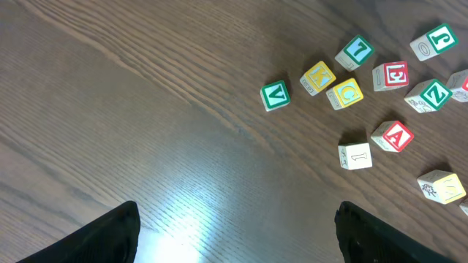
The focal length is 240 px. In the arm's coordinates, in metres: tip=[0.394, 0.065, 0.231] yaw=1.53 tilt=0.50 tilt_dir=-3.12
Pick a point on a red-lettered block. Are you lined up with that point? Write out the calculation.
Red-lettered block: at (392, 135)
Spot straight below the gripper: (240, 163)
Error right in the picture ≈ 0.190 m
Error up in the picture ≈ 0.039 m
Picture right, in the arm's axes = (cos(yaw), sin(yaw)) = (cos(1.53), sin(1.53)) = (0.041, 0.999)
Picture up, in the arm's axes = (-sin(yaw), cos(yaw)) = (-0.999, 0.041)
Move = error right × picture right + error up × picture up = 0.190 × (0.041, 0.999) + 0.039 × (-0.999, 0.041) = (-0.031, 0.191) m
New position = tip + move = (0.394, 0.065) + (-0.031, 0.191) = (0.363, 0.256) m
Distance to move = √((-0.031)² + 0.191²) = 0.193 m
Lined up (within 0.02 m)? 0.193 ≥ 0.02, so no
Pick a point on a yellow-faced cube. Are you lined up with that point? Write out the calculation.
Yellow-faced cube: at (317, 79)
Spot straight below the gripper: (240, 163)
Error right in the picture ≈ 0.098 m
Error up in the picture ≈ 0.110 m
Picture right, in the arm's axes = (cos(yaw), sin(yaw)) = (cos(1.53), sin(1.53)) = (0.041, 0.999)
Picture up, in the arm's axes = (-sin(yaw), cos(yaw)) = (-0.999, 0.041)
Move = error right × picture right + error up × picture up = 0.098 × (0.041, 0.999) + 0.110 × (-0.999, 0.041) = (-0.106, 0.102) m
New position = tip + move = (0.394, 0.065) + (-0.106, 0.102) = (0.288, 0.167) m
Distance to move = √((-0.106)² + 0.102²) = 0.147 m
Lined up (within 0.02 m)? 0.147 ≥ 0.02, so no
